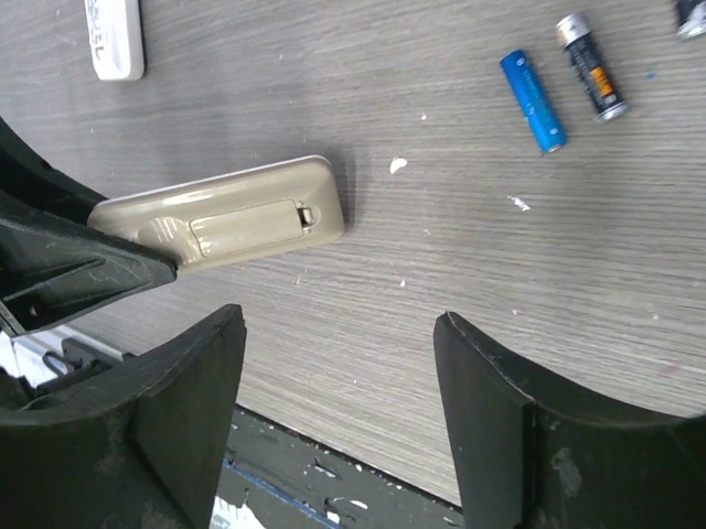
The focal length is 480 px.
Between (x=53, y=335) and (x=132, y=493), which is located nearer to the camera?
(x=132, y=493)

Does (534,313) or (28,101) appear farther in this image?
(28,101)

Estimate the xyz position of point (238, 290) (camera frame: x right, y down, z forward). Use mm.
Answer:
(-83, 19, 348)

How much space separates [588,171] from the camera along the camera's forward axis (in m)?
0.192

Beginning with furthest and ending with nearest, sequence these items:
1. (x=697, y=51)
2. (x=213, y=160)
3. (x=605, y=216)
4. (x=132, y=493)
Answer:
1. (x=213, y=160)
2. (x=605, y=216)
3. (x=697, y=51)
4. (x=132, y=493)

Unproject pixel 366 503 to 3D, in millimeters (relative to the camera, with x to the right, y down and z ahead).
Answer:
(9, 160, 317)

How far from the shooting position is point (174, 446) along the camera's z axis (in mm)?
91

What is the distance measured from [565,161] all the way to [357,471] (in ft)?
0.762

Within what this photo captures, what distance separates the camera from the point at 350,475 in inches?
12.66

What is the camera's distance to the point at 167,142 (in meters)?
0.357

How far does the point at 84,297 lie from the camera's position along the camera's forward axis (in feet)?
0.820

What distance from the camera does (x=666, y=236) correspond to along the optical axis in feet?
0.596

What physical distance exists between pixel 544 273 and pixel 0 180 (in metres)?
0.272

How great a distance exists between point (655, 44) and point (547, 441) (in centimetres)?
16.6

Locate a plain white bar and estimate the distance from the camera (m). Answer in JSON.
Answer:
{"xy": [115, 39], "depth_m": 0.334}

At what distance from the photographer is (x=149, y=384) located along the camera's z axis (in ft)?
0.281

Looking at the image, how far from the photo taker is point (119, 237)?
0.245 meters

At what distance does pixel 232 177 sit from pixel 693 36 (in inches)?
7.81

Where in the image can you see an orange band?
(601, 82)
